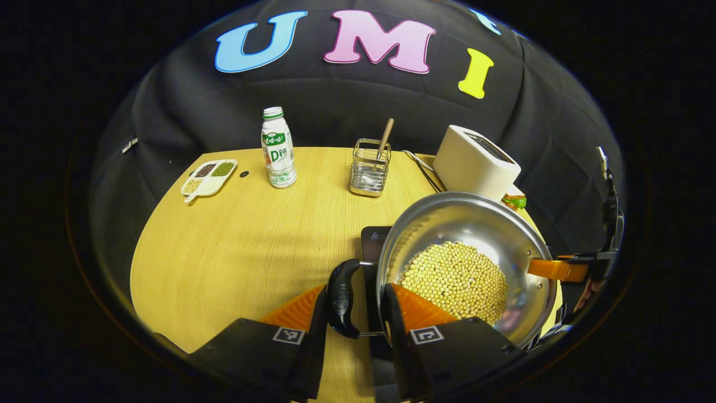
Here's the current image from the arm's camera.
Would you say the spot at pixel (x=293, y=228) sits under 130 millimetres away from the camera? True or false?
false
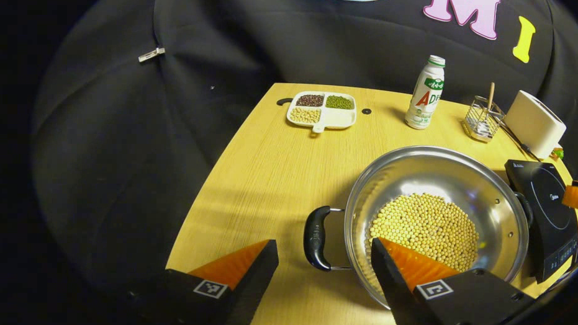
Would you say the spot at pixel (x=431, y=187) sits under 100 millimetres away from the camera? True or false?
false
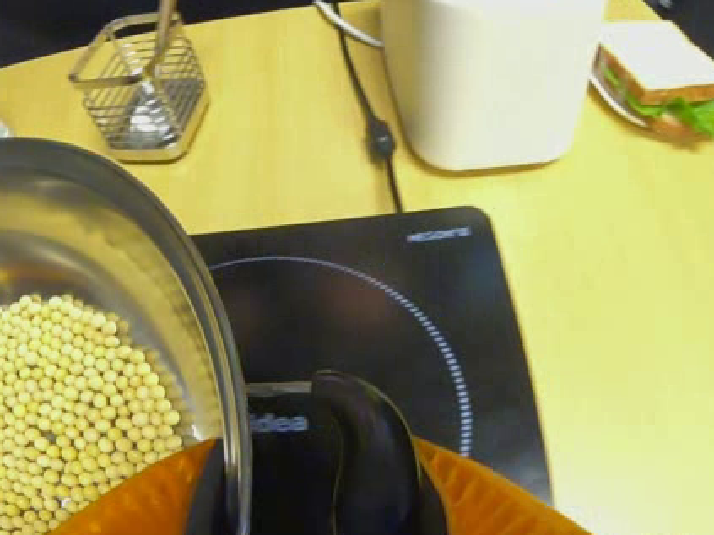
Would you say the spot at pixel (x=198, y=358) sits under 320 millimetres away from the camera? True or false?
true
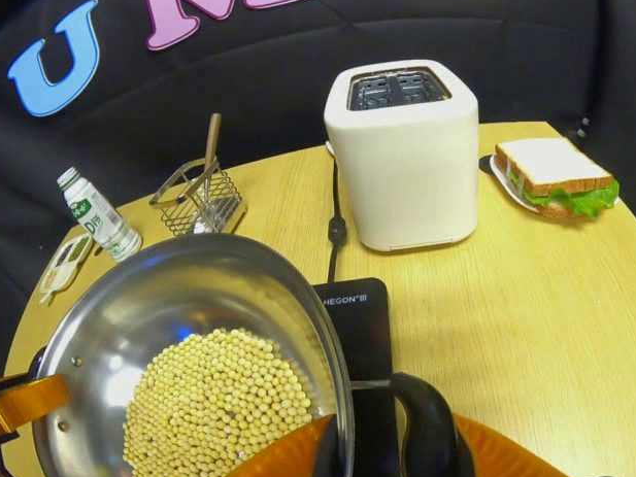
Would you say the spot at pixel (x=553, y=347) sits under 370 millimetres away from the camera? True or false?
true
